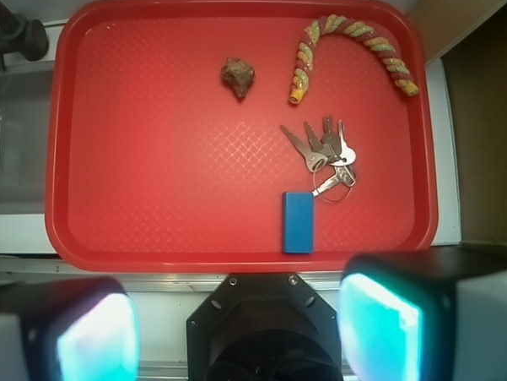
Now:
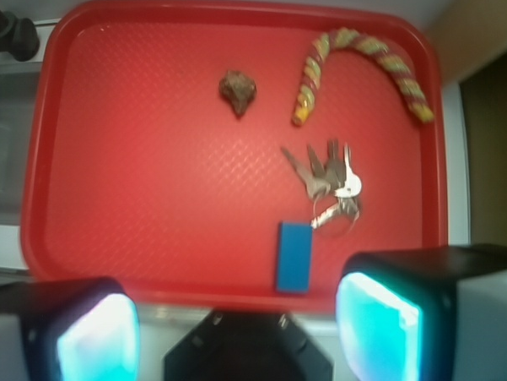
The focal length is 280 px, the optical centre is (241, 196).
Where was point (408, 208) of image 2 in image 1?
[400, 175]
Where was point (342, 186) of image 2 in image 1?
[338, 158]
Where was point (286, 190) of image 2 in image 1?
[287, 164]
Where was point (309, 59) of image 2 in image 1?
[301, 44]
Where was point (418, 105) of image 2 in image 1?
[404, 80]
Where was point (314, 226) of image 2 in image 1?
[314, 195]
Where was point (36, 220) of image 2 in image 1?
[59, 206]
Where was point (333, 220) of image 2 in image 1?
[332, 188]
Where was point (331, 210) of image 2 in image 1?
[329, 180]
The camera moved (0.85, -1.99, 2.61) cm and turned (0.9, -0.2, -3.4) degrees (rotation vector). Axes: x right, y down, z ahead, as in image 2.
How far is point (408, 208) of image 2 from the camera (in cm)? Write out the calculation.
Match in image 1: (400, 175)
Lens distortion: too large to triangulate
Depth ≈ 27.3 cm
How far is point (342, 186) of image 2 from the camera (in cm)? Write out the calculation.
Match in image 1: (338, 158)
Lens distortion: small
Corrected for the turn = (338, 158) rotated by (-0.9, 0.2, 3.4) degrees = (341, 168)
Shift in y = 168 − 186 = -18 px
Pixels from centre = 168 − 196 = -28 px
Depth = (focal length × move down − pixels from centre × move ahead) ÷ shift = (280 × (-1.99) − (-28) × 2.61) ÷ (-18) = (-557.2 − (-73.08)) ÷ (-18) = -484.12 ÷ (-18) = 26.9 cm
